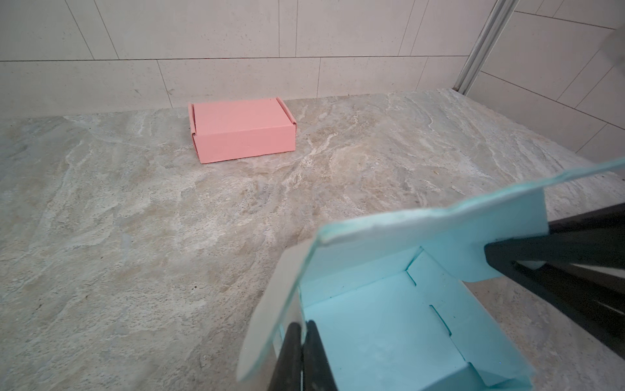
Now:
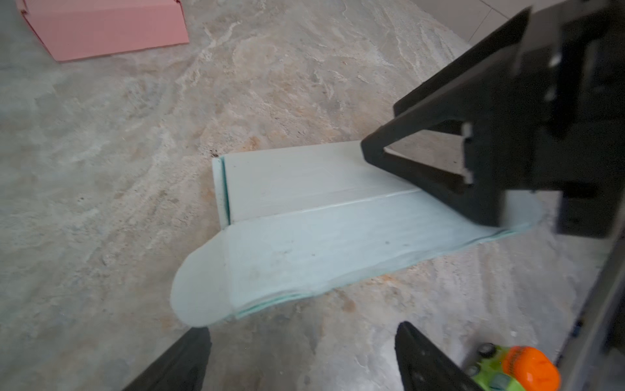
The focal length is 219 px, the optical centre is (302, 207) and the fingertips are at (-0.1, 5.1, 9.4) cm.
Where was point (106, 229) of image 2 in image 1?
[209, 325]
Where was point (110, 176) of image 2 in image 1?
[220, 267]
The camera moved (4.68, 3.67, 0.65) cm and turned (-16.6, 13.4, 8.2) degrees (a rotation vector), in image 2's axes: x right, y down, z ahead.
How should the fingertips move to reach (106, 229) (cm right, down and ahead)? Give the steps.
In image 1: (209, 325)
Lens distortion: small
Without the rotation = (209, 325) rotated by (16.6, -13.4, -8.2) degrees = (171, 277)
Shift in x = 171 − 106 = 65 px
Pixels from centre = 171 − 302 = -131 px
Depth = (focal length × move right − pixels from centre × move ahead) ÷ shift = (219 × 4.68 − (-131) × 0.65) ÷ 65 = (1024.92 − (-85.15)) ÷ 65 = 1110.07 ÷ 65 = 17.1 cm
Right of the camera ≈ -15.3 cm
Down from the camera ≈ 1.5 cm
Offset = (right, down, depth) − fingertips = (-15.3, 1.5, 17.1) − (-0.1, 5.1, 9.4) = (-15.2, -3.6, 7.7) cm
Between the fingers? no
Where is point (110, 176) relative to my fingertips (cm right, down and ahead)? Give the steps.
In image 1: (220, 267)
Lens distortion: small
Without the rotation = (220, 267) rotated by (16.6, -13.4, -8.2) degrees = (166, 221)
Shift in x = 166 − 110 = 56 px
Pixels from centre = 166 − 302 = -136 px
Depth = (focal length × move right − pixels from centre × move ahead) ÷ shift = (219 × 4.68 − (-136) × 0.65) ÷ 56 = (1024.92 − (-88.4)) ÷ 56 = 1113.32 ÷ 56 = 19.9 cm
Right of the camera = (x − centre x) × depth ÷ focal length = (110 − 302) × 19.9 ÷ 219 = -17.4 cm
Down from the camera = (y − centre y) × depth ÷ focal length = (176 − 207) × 19.9 ÷ 219 = -2.8 cm
Offset = (right, down, depth) − fingertips = (-17.4, -2.8, 19.9) − (-0.1, 5.1, 9.4) = (-17.3, -7.9, 10.5) cm
Between the fingers? no
